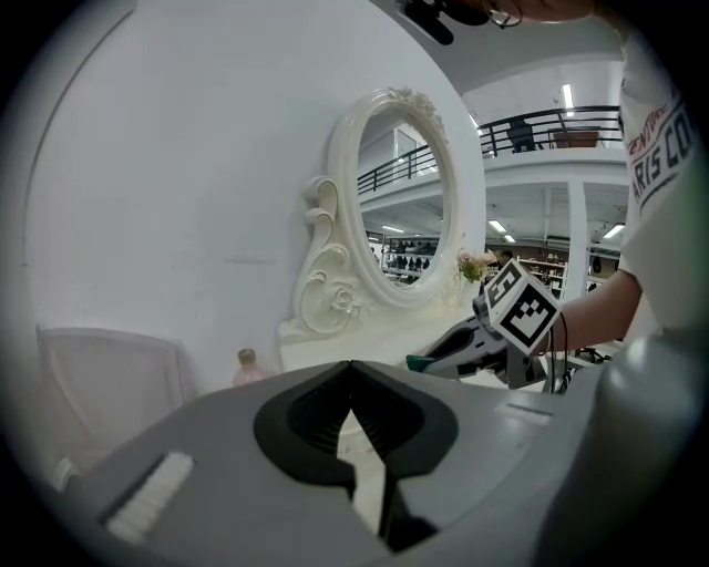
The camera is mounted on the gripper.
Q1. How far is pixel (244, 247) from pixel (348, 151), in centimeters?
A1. My estimate is 27.7 cm.

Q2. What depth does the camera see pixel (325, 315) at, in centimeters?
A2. 33.3 cm from the camera.

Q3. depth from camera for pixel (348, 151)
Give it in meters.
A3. Approximately 0.288 m.

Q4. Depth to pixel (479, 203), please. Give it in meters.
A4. It's roughly 0.754 m from the lens.

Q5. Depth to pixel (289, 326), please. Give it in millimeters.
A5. The camera is 313 mm from pixel (289, 326).

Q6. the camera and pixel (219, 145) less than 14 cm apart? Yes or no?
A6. no

